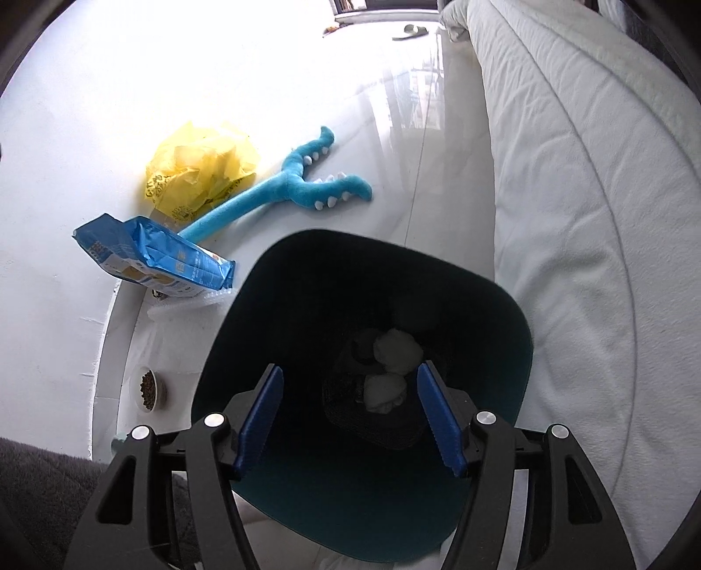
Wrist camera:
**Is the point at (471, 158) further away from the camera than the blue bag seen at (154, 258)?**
Yes

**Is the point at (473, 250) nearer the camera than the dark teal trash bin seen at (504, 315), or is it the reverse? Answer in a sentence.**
Measured from the camera, the closer of the point at (473, 250) and the dark teal trash bin seen at (504, 315) is the dark teal trash bin seen at (504, 315).

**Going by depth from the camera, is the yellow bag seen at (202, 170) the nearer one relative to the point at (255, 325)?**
No

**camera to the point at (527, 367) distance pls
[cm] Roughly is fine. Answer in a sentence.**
The z-distance from the camera to the point at (527, 367) is 14 cm.

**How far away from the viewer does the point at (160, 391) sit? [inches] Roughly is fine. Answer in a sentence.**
The range from the camera to the point at (160, 391) is 19 in.

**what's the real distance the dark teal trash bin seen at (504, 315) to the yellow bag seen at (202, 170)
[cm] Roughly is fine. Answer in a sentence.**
From the dark teal trash bin seen at (504, 315) to the yellow bag seen at (202, 170) it is 69 cm.

